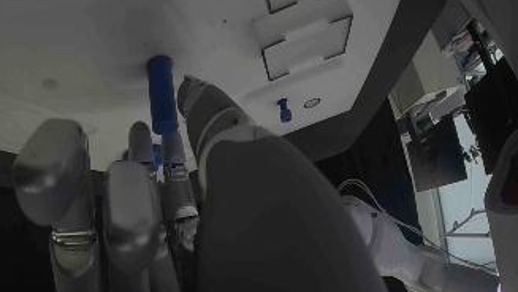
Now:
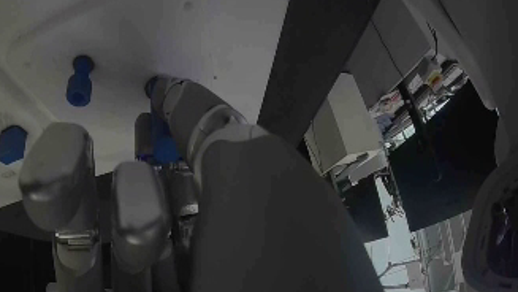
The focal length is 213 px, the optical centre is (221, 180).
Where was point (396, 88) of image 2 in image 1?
[466, 28]
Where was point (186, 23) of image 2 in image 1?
[329, 76]
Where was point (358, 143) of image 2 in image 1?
[435, 82]
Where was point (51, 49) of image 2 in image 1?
[267, 95]
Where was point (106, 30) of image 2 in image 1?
[296, 86]
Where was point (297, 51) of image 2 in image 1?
[378, 68]
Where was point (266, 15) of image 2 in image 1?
[364, 62]
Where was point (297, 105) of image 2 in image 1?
[378, 88]
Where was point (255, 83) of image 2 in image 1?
[355, 86]
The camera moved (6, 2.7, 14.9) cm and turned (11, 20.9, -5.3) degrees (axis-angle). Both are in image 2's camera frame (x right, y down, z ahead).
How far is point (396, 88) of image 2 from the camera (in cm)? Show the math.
Same point in image 1: (466, 28)
Lens distortion: too large to triangulate
Depth ~ 70.1 cm
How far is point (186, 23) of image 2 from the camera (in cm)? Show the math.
Same point in image 1: (329, 76)
Lens distortion: too large to triangulate
Depth ~ 10.1 cm
